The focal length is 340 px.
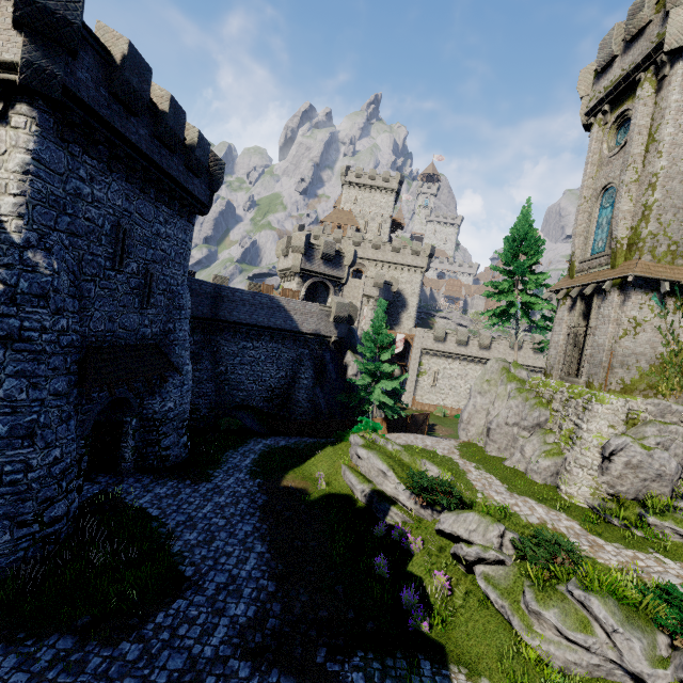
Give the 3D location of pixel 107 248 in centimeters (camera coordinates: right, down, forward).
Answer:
(-901, -359, 1314)

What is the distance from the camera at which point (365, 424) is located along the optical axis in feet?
71.7

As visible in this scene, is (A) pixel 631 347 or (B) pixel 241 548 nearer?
(B) pixel 241 548

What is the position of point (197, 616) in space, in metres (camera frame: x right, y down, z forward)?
(-4.04, 7.73, 9.61)

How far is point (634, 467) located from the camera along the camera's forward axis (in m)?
14.3

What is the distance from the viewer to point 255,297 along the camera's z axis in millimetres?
26766

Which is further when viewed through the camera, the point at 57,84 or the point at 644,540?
the point at 644,540

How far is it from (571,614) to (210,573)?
10.7 metres

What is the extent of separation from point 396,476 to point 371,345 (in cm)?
1215

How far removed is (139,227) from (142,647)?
14.5m

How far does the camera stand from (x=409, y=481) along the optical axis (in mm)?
15875

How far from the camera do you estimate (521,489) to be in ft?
53.7

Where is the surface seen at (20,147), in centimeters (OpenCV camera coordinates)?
(-917, -554, 977)

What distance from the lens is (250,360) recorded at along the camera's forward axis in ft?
90.6

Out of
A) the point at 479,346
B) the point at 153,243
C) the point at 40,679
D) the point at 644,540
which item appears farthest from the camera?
the point at 479,346

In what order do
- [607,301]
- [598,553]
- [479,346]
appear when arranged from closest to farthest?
[598,553]
[607,301]
[479,346]

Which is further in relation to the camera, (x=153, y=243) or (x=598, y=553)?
(x=153, y=243)

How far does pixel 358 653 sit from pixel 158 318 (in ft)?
52.0

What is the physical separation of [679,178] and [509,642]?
20688mm

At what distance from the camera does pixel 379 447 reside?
1877cm

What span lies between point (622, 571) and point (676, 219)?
621 inches

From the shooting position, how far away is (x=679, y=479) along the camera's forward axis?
14.2 m

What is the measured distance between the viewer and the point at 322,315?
29.6 meters
